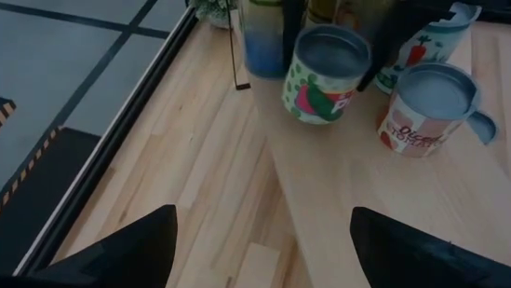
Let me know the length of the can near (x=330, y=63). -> Around 8.3 centimetres long.
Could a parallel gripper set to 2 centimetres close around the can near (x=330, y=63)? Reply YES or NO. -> NO
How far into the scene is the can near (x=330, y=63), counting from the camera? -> The camera is 24.4 centimetres from the can near (x=330, y=63).
